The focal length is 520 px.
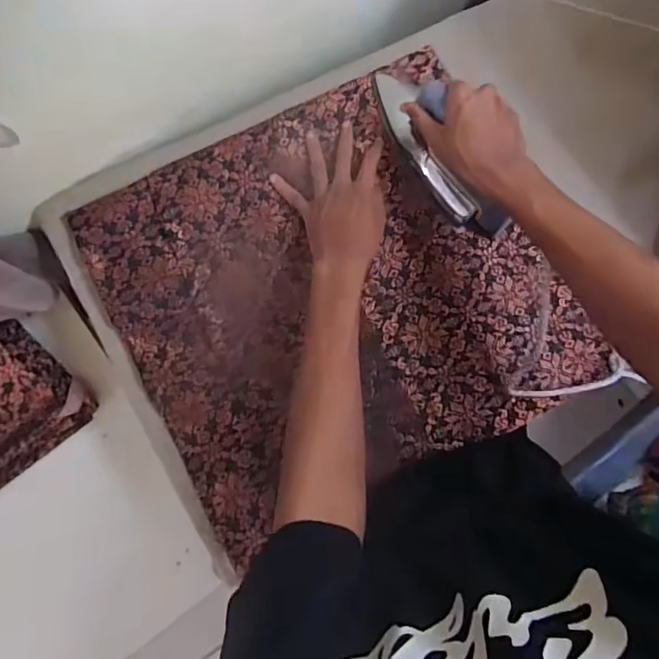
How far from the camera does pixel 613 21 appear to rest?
595 mm

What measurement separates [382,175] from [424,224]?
7.9 cm

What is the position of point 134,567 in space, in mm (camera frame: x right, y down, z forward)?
(-400, 481, 1154)

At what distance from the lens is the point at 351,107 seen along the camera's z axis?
0.594m

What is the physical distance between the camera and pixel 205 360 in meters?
0.594

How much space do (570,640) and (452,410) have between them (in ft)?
1.055

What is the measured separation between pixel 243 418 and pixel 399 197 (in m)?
0.314

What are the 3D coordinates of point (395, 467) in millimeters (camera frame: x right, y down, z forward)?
(72, 145, 579)

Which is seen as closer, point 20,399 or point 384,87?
point 384,87

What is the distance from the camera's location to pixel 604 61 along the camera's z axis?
2.017 feet

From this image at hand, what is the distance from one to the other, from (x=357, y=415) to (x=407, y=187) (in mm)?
297

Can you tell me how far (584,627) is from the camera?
11.46 inches

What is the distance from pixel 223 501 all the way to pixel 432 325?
0.993ft

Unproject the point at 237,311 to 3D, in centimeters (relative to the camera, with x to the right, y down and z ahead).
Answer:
(-10.5, -2.4, 59.9)

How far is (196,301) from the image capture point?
59.5 centimetres

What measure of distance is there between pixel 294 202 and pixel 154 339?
22.4cm

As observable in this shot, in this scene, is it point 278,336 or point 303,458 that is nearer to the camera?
point 303,458

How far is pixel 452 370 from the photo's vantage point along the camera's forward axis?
0.600 m

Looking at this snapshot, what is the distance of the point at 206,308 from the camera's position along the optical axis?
595 millimetres

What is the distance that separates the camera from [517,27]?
0.609 meters

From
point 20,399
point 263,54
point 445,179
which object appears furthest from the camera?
point 20,399

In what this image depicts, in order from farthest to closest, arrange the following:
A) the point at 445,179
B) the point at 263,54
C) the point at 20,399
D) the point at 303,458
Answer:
the point at 20,399
the point at 445,179
the point at 263,54
the point at 303,458
